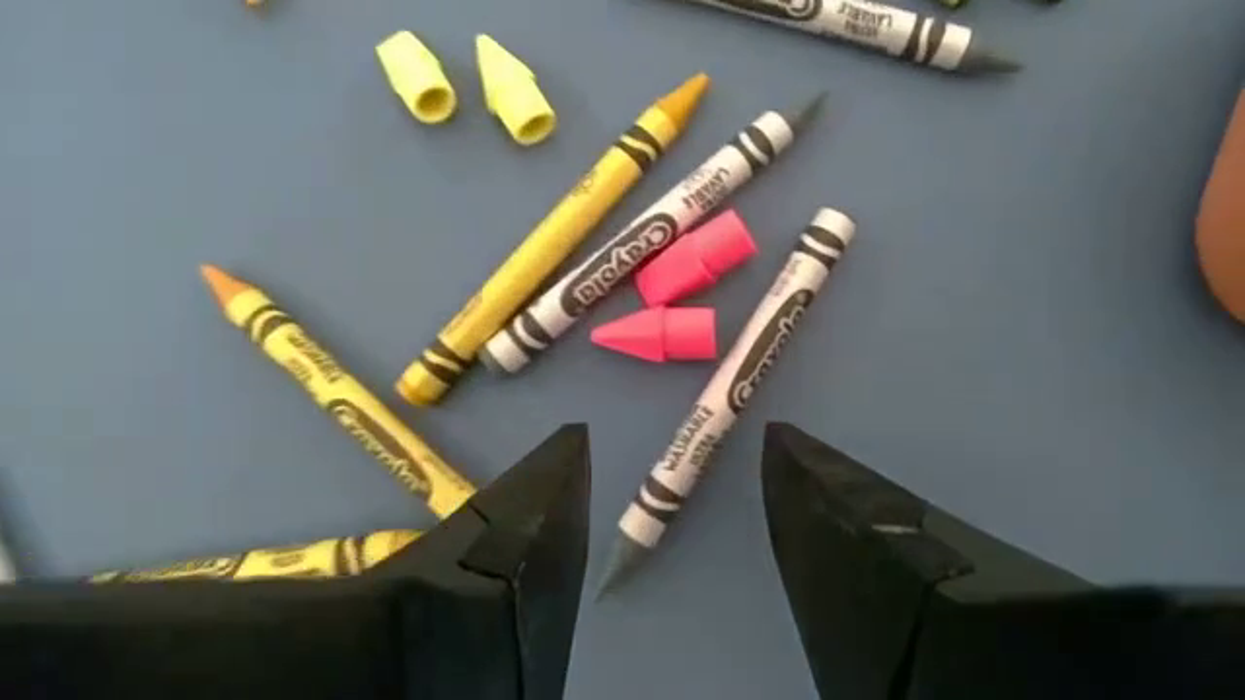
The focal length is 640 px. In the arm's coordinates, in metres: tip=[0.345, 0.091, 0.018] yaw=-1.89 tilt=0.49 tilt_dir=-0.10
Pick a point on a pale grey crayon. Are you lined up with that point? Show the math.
Pale grey crayon: pixel (730, 397)
Spot straight below the gripper: (686, 454)
Offset right in the image: about 0.009 m
Offset up in the image: about 0.011 m
Image right, in the arm's axes = (cos(yaw), sin(yaw)) = (cos(-1.89), sin(-1.89)) = (-0.314, -0.949)
Image up, in the arm's axes = (-sin(yaw), cos(yaw)) = (0.949, -0.314)
Move = offset right * image right + offset up * image up = 0.009 * (-0.314, -0.949) + 0.011 * (0.949, -0.314) = (0.008, -0.012) m
Target = tip + move = (0.345, 0.091) + (0.008, -0.012) = (0.353, 0.079) m
Distance to move = sqrt(0.008^2 + (-0.012)^2) = 0.014 m
Lined up (within 0.02 m)? 0.014 < 0.02, so yes
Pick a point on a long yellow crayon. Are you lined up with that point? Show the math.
Long yellow crayon: pixel (549, 234)
Spot straight below the gripper: (686, 454)
Offset right in the image: about -0.028 m
Offset up in the image: about 0.046 m
Image right, in the arm's axes = (cos(yaw), sin(yaw)) = (cos(-1.89), sin(-1.89)) = (-0.314, -0.949)
Image up, in the arm's axes = (-sin(yaw), cos(yaw)) = (0.949, -0.314)
Move = offset right * image right + offset up * image up = -0.028 * (-0.314, -0.949) + 0.046 * (0.949, -0.314) = (0.052, 0.012) m
Target = tip + move = (0.345, 0.091) + (0.052, 0.012) = (0.397, 0.103) m
Distance to move = sqrt(0.052^2 + 0.012^2) = 0.053 m
Lined up (within 0.02 m)? 0.053 >= 0.02, so no
